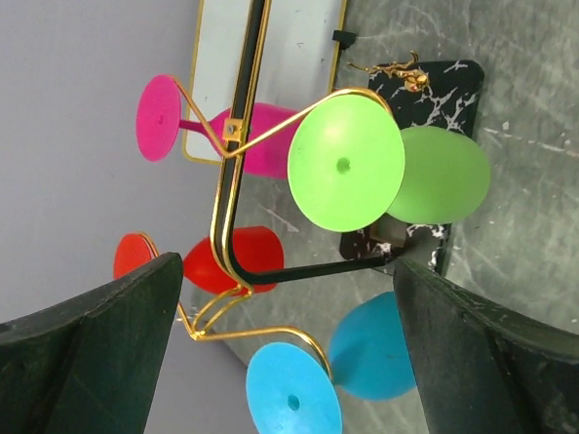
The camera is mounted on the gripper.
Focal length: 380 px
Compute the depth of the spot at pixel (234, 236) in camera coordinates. approx. 0.432 meters
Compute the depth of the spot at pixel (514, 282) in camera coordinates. approx. 0.403 meters
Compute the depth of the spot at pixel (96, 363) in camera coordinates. approx. 0.086 meters
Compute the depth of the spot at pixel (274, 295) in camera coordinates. approx. 0.651 meters
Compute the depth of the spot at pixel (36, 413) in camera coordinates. approx. 0.067 meters
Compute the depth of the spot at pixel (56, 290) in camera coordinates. approx. 0.612 meters
